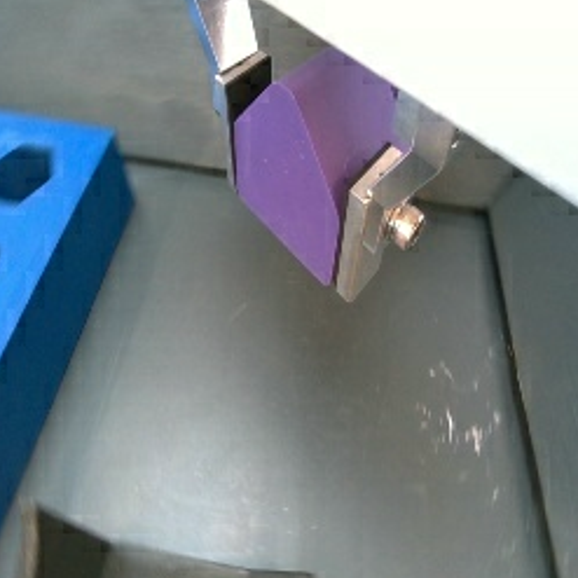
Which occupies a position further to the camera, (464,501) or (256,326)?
(256,326)

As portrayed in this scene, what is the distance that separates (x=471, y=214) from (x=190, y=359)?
22.8 centimetres

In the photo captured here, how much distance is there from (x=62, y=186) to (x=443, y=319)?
256 mm

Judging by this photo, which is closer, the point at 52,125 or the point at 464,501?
the point at 464,501

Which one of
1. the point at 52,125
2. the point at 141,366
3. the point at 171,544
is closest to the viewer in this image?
the point at 171,544

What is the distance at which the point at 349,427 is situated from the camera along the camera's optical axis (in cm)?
21.5

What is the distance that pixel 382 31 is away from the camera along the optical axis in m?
0.070

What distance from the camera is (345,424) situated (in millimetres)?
216

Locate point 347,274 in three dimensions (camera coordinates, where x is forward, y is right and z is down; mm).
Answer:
(119, 19, -3)

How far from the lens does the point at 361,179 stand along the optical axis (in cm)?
10.4

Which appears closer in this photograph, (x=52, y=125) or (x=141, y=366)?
(x=141, y=366)

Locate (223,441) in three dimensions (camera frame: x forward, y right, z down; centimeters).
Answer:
(20.9, -3.8, 6.6)

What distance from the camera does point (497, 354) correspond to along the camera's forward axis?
23.8 cm

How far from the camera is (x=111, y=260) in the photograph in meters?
0.261

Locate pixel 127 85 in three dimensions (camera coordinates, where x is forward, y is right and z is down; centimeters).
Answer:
(28.8, -13.0, -12.3)

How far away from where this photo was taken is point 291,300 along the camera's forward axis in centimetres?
25.1

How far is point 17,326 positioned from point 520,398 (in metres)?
0.287

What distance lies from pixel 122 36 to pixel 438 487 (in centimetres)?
32.5

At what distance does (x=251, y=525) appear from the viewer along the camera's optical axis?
0.626 ft

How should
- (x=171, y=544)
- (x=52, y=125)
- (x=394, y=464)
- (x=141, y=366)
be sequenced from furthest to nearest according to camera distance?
(x=52, y=125)
(x=141, y=366)
(x=394, y=464)
(x=171, y=544)

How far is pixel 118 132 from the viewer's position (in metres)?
0.297

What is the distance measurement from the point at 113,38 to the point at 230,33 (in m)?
0.211
